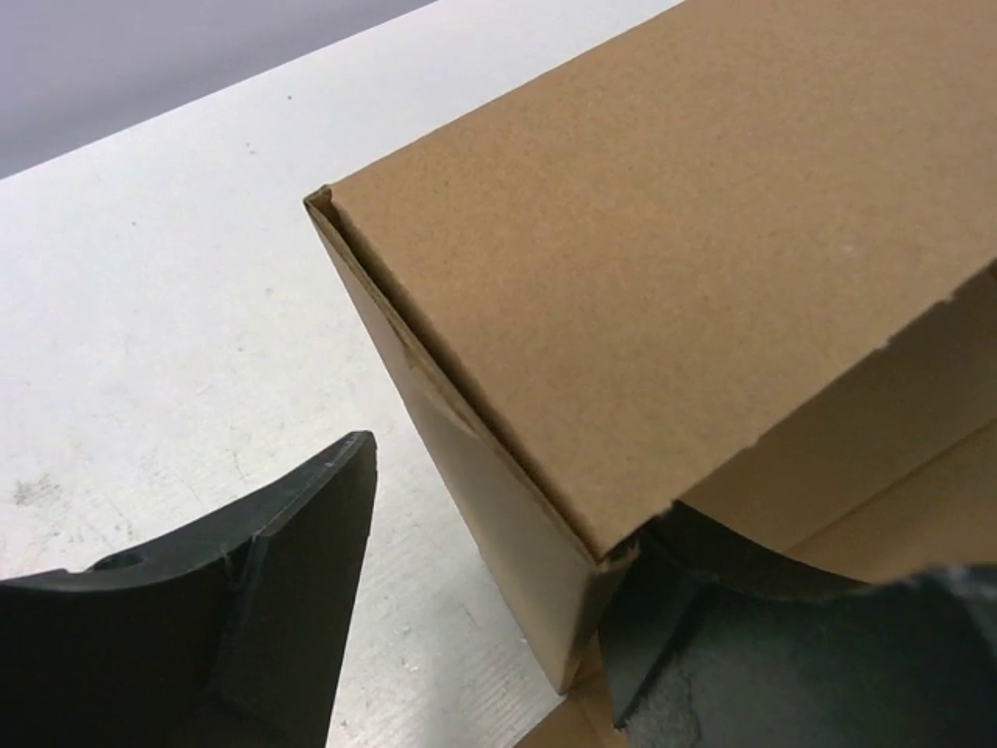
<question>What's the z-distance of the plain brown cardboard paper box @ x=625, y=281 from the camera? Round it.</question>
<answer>~10cm.</answer>
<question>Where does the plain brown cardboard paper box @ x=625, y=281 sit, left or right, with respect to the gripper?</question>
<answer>Right.</answer>
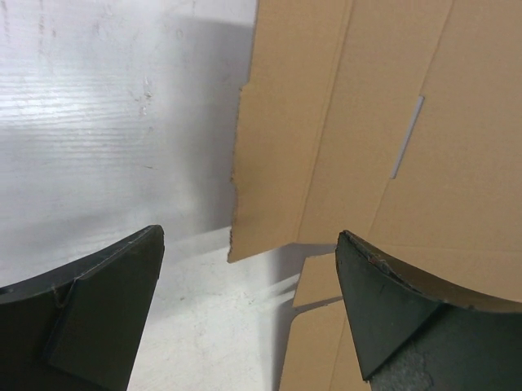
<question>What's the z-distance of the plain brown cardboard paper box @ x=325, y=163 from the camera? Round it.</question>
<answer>~21cm.</answer>
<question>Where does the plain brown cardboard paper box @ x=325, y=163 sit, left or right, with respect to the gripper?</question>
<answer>Right.</answer>
